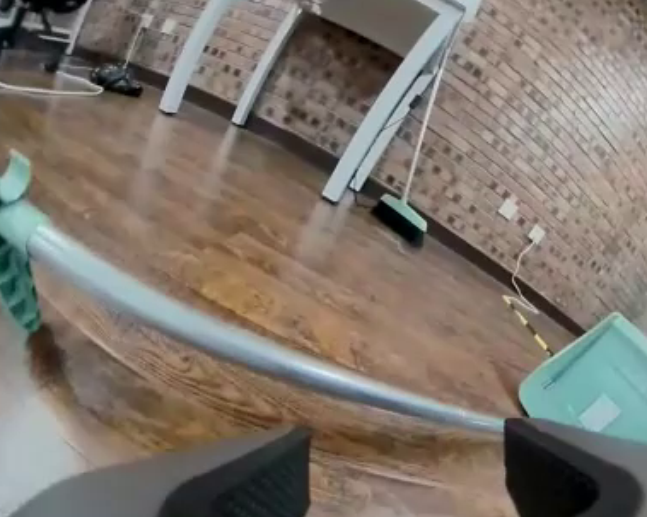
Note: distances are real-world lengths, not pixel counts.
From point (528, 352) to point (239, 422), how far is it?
73.4 centimetres

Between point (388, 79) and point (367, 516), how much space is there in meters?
1.506

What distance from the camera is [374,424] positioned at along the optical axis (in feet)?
0.753

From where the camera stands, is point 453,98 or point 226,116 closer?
point 453,98

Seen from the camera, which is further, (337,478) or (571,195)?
(571,195)

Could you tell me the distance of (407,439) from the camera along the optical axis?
0.729 feet

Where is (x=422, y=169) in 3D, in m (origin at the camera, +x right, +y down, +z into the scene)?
(0.489, -0.476, 1.255)

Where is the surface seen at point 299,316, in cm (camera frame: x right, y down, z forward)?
(-3.0, 6.8, 30.5)

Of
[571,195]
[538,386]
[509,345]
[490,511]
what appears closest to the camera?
[490,511]

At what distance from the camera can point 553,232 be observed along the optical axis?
1.141 m

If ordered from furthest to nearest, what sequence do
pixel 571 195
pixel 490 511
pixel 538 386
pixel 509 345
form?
pixel 571 195 > pixel 509 345 > pixel 538 386 > pixel 490 511

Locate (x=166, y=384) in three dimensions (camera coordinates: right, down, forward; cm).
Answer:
(-13.7, 9.8, 19.4)

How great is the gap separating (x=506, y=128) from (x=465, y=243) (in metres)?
0.665

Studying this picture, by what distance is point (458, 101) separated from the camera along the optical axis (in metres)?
1.104

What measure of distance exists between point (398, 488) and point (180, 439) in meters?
0.194

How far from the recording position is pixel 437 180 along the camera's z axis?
49.22 inches

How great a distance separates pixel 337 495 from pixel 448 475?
0.132 metres

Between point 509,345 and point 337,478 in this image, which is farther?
point 509,345

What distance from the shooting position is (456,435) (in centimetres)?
24.0

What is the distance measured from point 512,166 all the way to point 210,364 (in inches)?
60.34

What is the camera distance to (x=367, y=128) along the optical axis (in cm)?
74.7

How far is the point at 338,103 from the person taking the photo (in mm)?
1248

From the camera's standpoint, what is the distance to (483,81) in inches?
40.69
